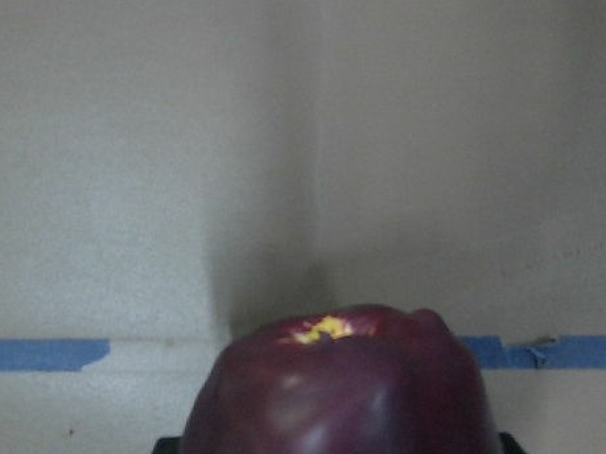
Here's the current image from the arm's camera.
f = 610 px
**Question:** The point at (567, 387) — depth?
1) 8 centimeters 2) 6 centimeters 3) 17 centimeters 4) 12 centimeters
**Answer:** 3) 17 centimeters

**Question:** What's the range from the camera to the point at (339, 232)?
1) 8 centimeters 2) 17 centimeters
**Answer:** 2) 17 centimeters

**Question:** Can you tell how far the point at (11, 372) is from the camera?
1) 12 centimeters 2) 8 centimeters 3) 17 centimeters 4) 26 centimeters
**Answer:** 3) 17 centimeters

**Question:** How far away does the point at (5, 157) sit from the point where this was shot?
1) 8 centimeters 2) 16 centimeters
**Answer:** 2) 16 centimeters

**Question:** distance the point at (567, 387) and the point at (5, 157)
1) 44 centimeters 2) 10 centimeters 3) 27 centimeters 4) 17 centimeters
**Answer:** 4) 17 centimeters

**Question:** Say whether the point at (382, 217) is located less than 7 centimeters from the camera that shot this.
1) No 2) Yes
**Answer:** 1) No

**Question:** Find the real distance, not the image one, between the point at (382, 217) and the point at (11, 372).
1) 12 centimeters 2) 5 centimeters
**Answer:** 1) 12 centimeters

